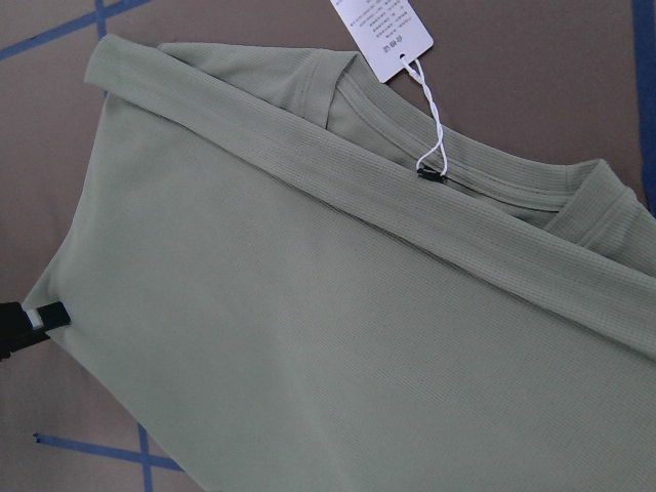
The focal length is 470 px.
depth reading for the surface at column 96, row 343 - 17.0 inches
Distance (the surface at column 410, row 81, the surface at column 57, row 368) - 16.5 inches
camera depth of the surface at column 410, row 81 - 11.7 inches
